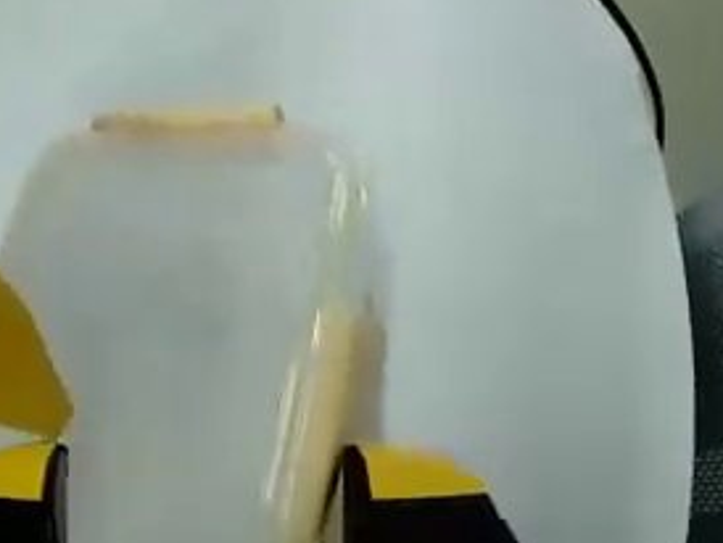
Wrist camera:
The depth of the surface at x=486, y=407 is 187 mm.
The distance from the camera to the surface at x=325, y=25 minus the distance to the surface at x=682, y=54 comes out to -853 mm.
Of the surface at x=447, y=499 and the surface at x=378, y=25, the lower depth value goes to the surface at x=447, y=499.
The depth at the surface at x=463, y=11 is 251 mm.
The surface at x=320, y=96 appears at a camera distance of 244 mm.
